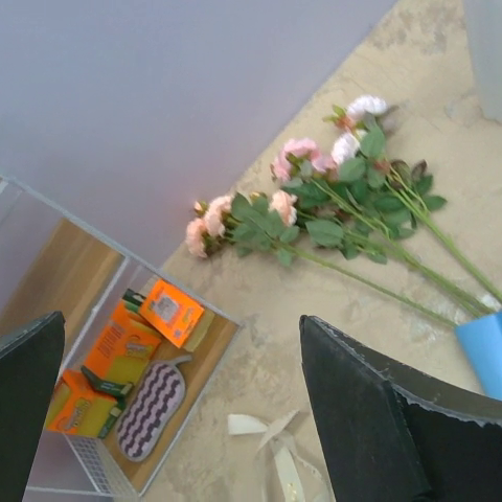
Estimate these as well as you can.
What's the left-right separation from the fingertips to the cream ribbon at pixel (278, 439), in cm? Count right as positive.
10.6
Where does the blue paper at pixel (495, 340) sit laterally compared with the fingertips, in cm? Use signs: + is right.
28.5
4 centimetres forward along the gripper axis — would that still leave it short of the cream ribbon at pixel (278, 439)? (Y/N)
Y
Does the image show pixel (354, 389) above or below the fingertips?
below
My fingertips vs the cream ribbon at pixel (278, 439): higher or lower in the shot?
higher
